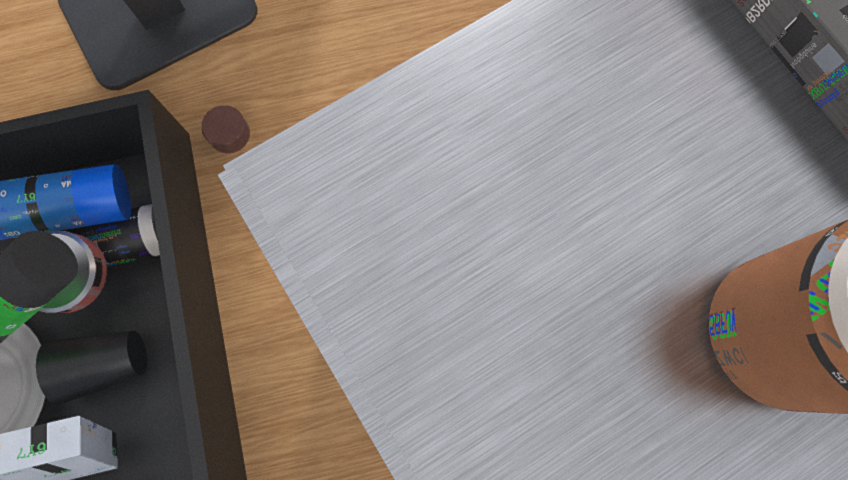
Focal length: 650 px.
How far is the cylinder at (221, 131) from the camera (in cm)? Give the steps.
Actual size ≈ 4.8 cm
Edges: (210, 142), (241, 115)
Apparent size = sqrt((241 - 210)^2 + (142 - 115)^2) = 41 px
Depth = focal length * actual size / apparent size = 650 * 4.8 / 41 = 76.1 cm
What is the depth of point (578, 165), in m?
0.361
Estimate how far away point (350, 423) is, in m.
0.719
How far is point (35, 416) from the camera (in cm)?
68.8
